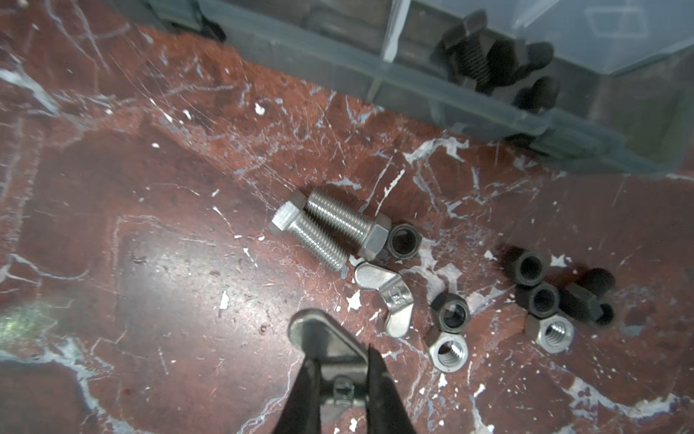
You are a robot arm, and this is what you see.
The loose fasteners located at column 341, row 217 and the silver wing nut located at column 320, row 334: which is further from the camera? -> The loose fasteners
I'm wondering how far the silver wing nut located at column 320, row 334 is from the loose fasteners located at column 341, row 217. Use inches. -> Around 2.9 inches
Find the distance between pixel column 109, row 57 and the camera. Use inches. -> Around 5.5 inches
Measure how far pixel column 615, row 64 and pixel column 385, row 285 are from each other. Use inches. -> Around 7.2 inches
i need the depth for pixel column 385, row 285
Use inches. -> Around 5.9 inches
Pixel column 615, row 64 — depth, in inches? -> Around 6.1 inches
